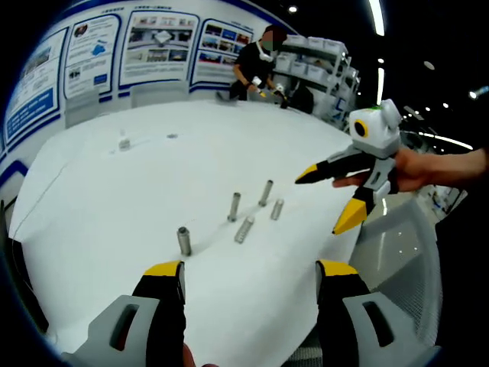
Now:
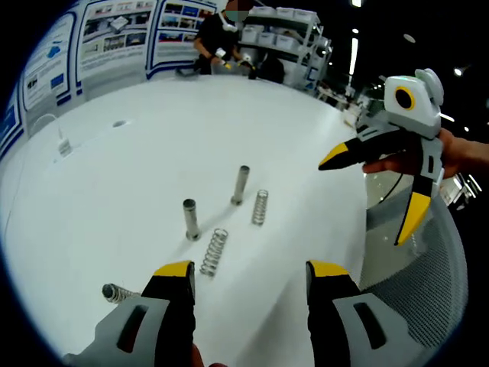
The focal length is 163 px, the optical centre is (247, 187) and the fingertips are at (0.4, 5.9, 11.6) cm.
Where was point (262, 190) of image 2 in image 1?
[280, 199]
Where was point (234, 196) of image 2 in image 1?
[261, 201]
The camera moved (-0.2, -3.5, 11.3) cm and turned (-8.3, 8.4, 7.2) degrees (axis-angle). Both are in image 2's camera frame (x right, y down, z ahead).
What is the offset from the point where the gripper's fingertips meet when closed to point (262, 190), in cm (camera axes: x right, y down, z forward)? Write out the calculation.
In image 1: (280, 199)
Lens distortion: small
With the camera's turn undone = (280, 199) rotated by (8.3, -8.4, -7.2) degrees = (255, 173)
Disparity in y = 173 - 190 = -17 px
Pixels from centre = 173 - 187 = -14 px
Depth = (focal length * move down - pixels from centre * move ahead) / disparity = (163 * (-3.5) - (-14) * 11.3) / (-17) = (-570.5 - (-158.2)) / (-17) = -412.3 / (-17) = 24.3 cm
Right of the camera = (x - centre x) * depth / focal length = (262 - 247) * 24.3 / 163 = 2.2 cm
Down from the camera = (y - centre y) * depth / focal length = (190 - 187) * 24.3 / 163 = 0.4 cm
From the fingertips = (right, down, depth) - fingertips = (2.2, 0.4, 24.3) - (0.4, 5.9, 11.6) = (1.8, -5.5, 12.7) cm
If I closed now, would that point be between the fingertips? no
